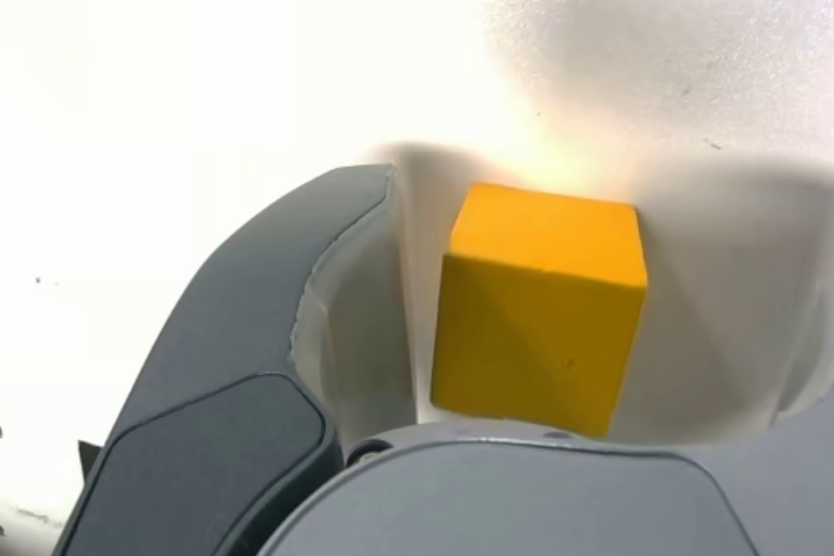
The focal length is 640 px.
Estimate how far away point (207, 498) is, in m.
0.064
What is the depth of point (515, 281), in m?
0.128
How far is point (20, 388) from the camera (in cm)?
24.4
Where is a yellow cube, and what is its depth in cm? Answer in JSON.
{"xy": [541, 294], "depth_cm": 12.7}
